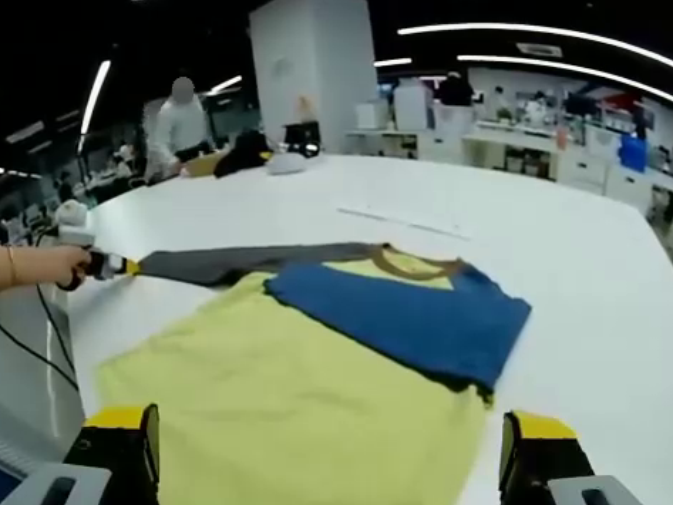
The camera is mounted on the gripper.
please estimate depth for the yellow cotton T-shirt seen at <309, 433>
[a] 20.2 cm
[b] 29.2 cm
a

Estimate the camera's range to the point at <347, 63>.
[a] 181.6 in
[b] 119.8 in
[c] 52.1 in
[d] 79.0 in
b

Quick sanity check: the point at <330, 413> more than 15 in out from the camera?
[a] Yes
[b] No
b

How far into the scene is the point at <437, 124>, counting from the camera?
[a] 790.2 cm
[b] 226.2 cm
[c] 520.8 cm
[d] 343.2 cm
b

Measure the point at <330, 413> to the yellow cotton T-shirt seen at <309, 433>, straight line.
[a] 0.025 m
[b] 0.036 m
a

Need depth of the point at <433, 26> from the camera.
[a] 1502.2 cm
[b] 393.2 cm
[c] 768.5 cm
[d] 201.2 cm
b

